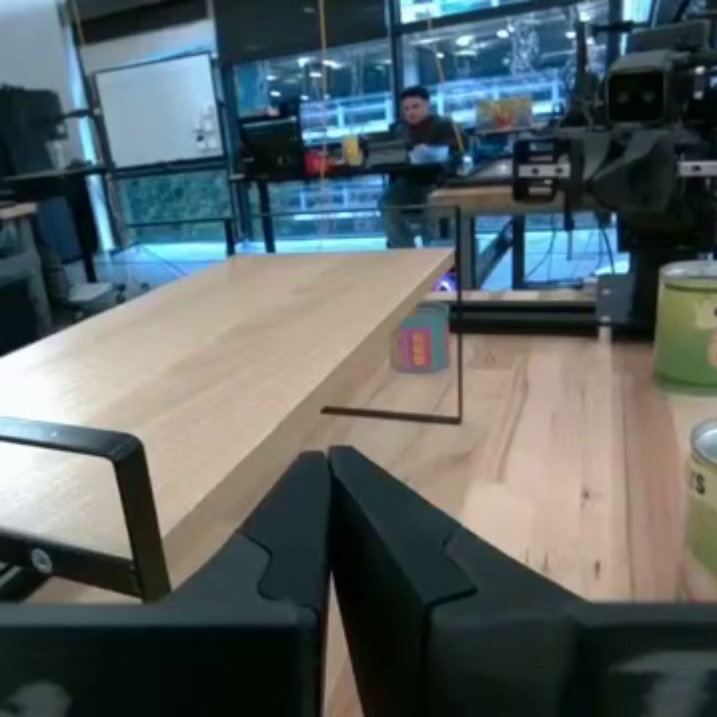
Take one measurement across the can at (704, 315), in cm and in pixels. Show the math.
True size: about 10.7 cm
Opposite edges: (698, 388), (709, 261)
Apparent size = sqrt((709 - 698)^2 + (388 - 261)^2) = 127 px
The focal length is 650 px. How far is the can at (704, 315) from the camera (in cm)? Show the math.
Depth = focal length * true size / apparent size = 650 * 10.7 / 127 = 54.8 cm
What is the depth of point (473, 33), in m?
3.79
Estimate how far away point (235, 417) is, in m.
0.25
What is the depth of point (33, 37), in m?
4.62
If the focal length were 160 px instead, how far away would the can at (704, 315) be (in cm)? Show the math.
Depth = focal length * true size / apparent size = 160 * 10.7 / 127 = 13.5 cm
